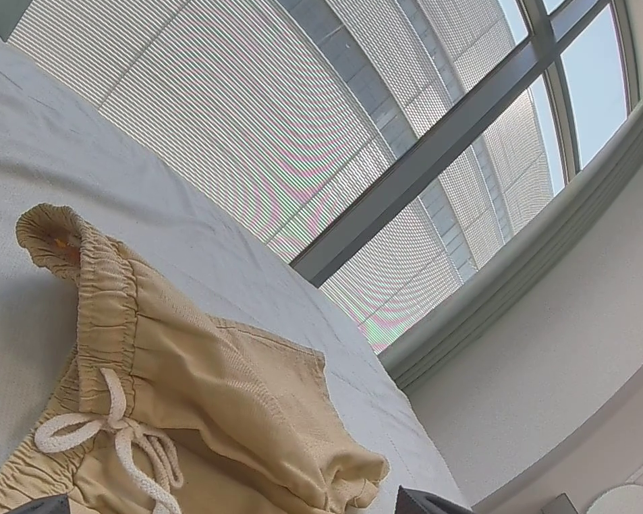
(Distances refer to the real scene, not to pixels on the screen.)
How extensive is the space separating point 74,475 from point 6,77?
2.253ft

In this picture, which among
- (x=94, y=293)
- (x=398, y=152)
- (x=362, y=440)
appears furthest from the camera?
(x=398, y=152)

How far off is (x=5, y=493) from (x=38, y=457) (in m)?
0.022

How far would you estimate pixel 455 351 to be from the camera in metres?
1.941

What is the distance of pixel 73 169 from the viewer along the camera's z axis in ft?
1.225

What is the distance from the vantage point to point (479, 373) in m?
1.846

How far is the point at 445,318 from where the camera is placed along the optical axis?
5.824 feet

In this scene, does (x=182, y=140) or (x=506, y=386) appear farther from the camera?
(x=506, y=386)

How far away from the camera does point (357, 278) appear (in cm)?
163.3

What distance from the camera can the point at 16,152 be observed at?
281 mm

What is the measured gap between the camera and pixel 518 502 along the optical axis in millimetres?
1468

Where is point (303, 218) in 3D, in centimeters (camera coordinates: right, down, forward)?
(-7.0, -15.6, 143.0)

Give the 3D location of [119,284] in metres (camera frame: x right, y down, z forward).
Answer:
(-0.099, 0.011, 0.153)

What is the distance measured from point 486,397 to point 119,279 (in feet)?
6.649

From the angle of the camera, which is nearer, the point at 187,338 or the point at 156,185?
the point at 187,338

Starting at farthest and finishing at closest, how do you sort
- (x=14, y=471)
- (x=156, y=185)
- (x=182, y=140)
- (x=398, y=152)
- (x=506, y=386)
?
(x=506, y=386) → (x=398, y=152) → (x=182, y=140) → (x=156, y=185) → (x=14, y=471)

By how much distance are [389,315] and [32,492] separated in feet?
6.006

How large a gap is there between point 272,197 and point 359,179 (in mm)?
377

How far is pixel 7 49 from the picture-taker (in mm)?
561

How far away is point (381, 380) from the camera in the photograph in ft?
3.635

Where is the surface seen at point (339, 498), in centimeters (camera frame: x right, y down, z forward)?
(2.6, 20.8, 26.6)

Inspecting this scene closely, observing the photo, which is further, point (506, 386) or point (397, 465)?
point (506, 386)

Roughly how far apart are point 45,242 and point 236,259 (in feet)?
1.777
